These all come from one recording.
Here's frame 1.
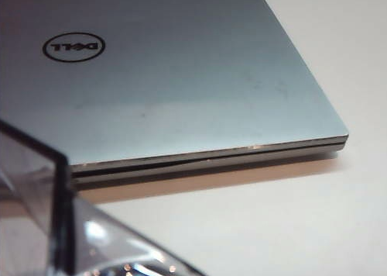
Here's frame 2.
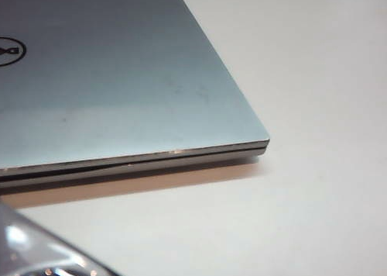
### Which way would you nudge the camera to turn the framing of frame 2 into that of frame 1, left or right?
Left.

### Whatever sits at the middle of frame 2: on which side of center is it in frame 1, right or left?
Right.

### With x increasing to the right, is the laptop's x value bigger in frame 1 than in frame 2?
Yes.

